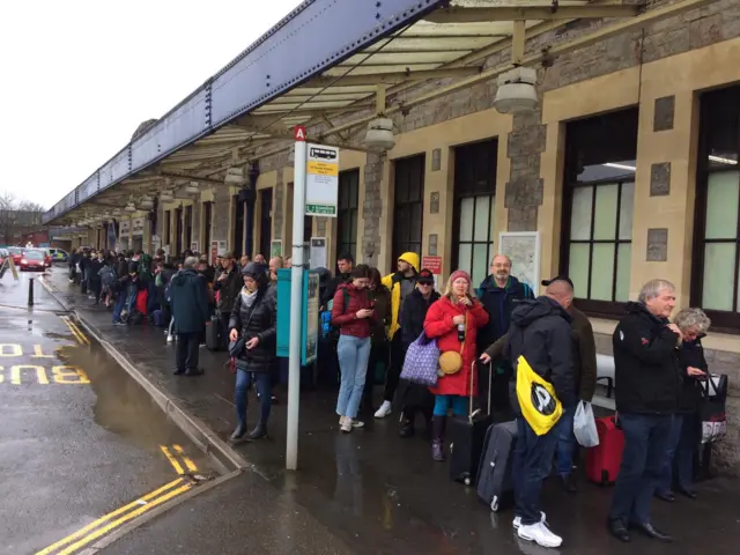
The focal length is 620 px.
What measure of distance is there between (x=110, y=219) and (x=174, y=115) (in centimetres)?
2446

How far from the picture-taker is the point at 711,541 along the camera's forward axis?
418 centimetres

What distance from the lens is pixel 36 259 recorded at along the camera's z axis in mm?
46219

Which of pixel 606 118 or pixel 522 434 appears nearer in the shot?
pixel 522 434

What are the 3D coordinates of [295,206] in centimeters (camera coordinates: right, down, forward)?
(-63, -60, 523)

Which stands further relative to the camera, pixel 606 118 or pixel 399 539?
pixel 606 118

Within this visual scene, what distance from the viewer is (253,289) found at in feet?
20.5

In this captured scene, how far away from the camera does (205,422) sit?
674 cm

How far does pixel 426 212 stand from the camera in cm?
973

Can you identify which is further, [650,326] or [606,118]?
[606,118]

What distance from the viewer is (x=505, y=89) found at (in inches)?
235

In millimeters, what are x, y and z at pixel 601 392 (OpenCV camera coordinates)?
(2527, 1254, 6770)

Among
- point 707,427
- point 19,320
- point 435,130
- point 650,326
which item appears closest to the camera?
point 650,326

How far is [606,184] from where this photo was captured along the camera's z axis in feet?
23.6

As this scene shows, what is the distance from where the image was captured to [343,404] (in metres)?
6.51

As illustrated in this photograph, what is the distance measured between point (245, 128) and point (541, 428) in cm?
702

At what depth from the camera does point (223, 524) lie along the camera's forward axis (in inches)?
167

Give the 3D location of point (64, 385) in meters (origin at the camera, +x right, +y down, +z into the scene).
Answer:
(-4.38, 1.55, 8.89)

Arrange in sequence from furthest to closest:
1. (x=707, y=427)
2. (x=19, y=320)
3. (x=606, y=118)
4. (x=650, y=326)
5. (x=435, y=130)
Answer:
(x=19, y=320) → (x=435, y=130) → (x=606, y=118) → (x=707, y=427) → (x=650, y=326)

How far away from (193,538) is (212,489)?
842mm

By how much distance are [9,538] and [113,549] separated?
80 centimetres

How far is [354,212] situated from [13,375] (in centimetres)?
645

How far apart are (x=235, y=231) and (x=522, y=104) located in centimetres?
1310
